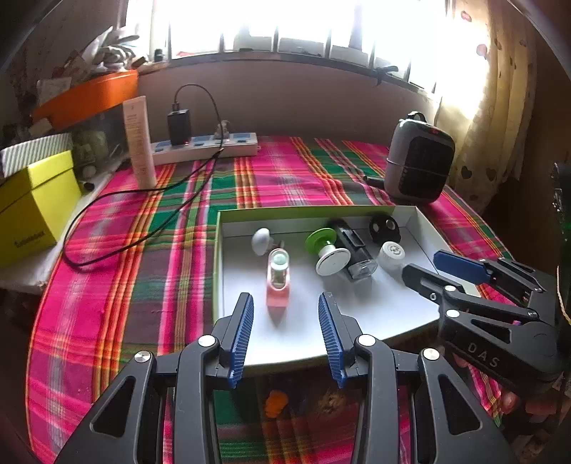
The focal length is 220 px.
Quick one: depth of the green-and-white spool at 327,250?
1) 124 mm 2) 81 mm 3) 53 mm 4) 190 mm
4) 190 mm
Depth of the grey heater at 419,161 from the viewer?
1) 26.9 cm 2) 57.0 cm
1) 26.9 cm
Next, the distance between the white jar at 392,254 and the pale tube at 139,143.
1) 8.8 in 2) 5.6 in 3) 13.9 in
3) 13.9 in
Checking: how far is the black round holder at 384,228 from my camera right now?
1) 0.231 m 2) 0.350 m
1) 0.231 m
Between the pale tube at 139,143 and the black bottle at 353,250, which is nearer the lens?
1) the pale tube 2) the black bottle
2) the black bottle
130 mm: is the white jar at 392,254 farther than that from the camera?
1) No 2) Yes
2) Yes
